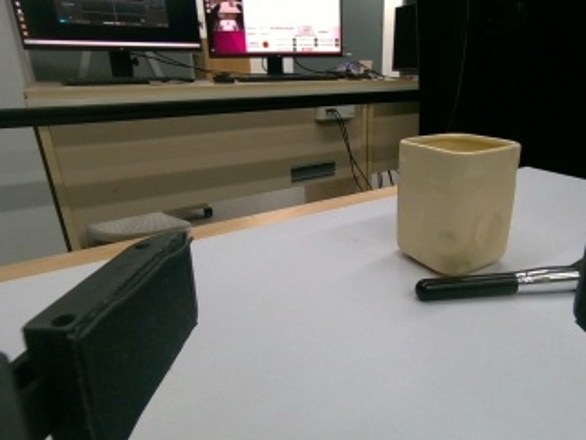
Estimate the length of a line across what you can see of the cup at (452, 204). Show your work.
Physical span ≈ 9.9 cm
Edge pixels: (399, 202), (514, 207)
Span in pixels = √((514 − 399)² + (207 − 202)²) = 115 px
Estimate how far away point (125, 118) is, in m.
0.991
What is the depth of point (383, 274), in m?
0.349
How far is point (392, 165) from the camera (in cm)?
190.3
